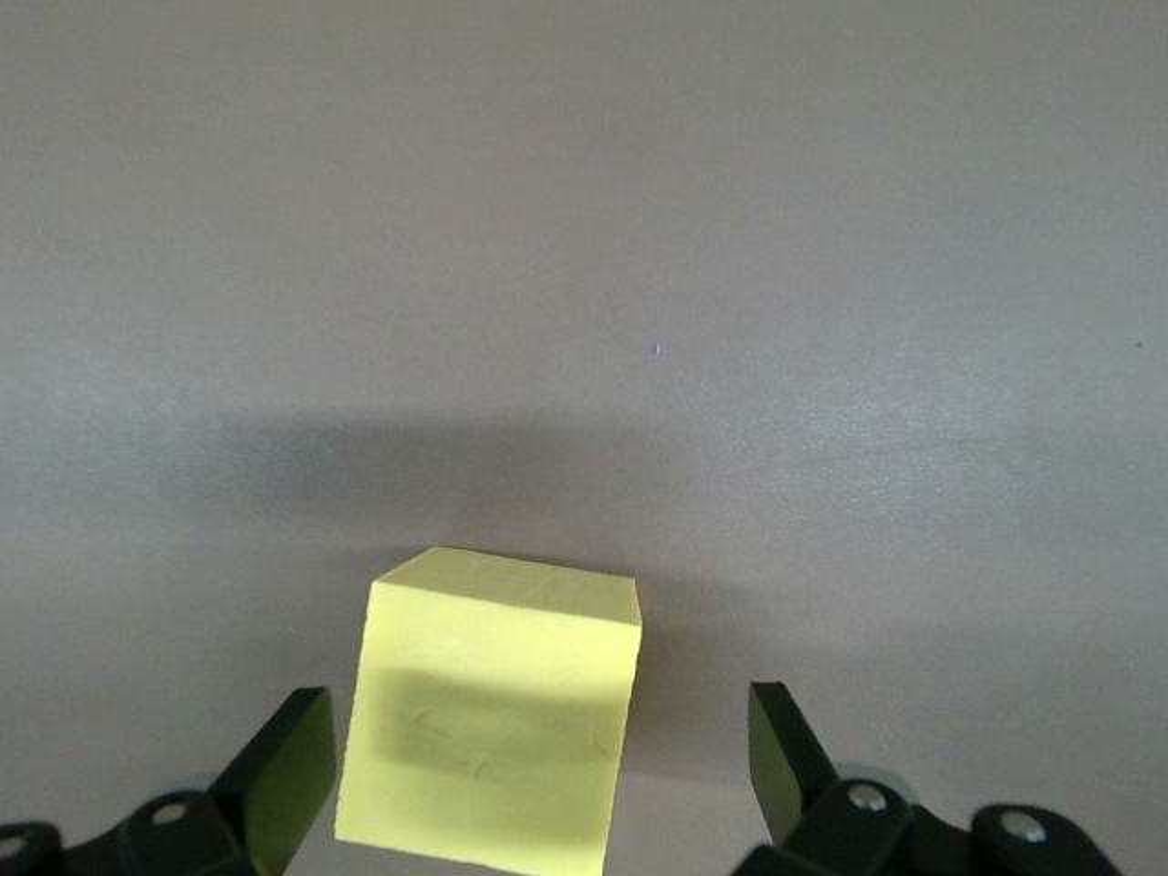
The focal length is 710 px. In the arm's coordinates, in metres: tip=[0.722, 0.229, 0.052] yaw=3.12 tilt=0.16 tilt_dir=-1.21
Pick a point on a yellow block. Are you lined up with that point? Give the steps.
Yellow block: pixel (497, 667)
Where the gripper would land: (541, 697)
Gap right in the picture ≈ -0.009 m
Gap up in the picture ≈ 0.009 m
Picture right, in the arm's axes = (cos(yaw), sin(yaw)) = (cos(3.12), sin(3.12)) = (-1.000, 0.022)
Picture up, in the arm's axes = (-sin(yaw), cos(yaw)) = (-0.022, -1.000)
Move = gap right × picture right + gap up × picture up = -0.009 × (-1.000, 0.022) + 0.009 × (-0.022, -1.000) = (0.009, -0.009) m
Goal = tip + move = (0.722, 0.229) + (0.009, -0.009) = (0.731, 0.220) m
Distance to move = √(0.009² + (-0.009)²) = 0.013 m
Lined up (within 0.02 m)? 0.013 < 0.02, so yes
